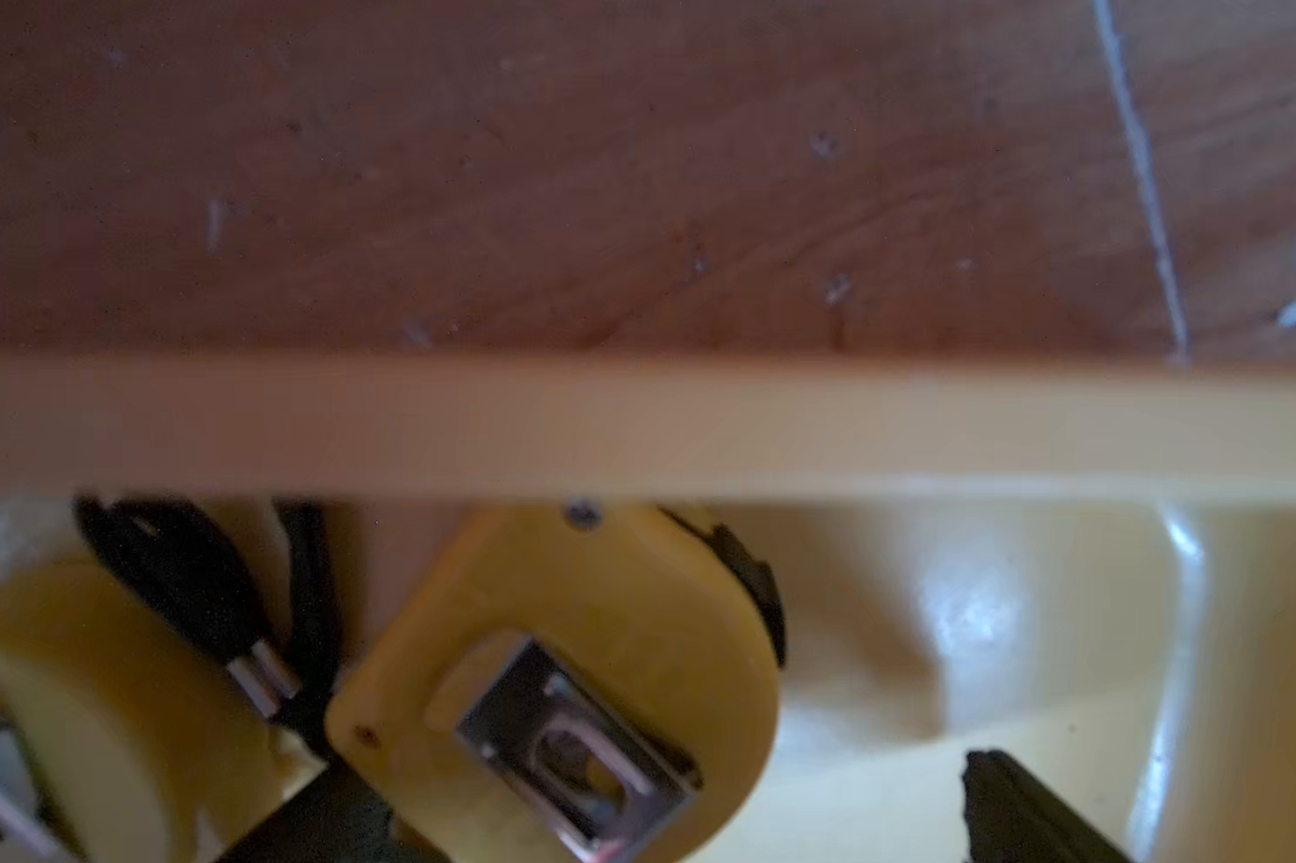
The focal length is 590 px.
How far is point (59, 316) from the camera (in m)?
0.09
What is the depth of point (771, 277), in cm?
8.9
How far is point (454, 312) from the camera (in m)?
0.09
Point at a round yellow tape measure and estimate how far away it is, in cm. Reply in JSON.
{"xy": [694, 667], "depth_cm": 8.0}
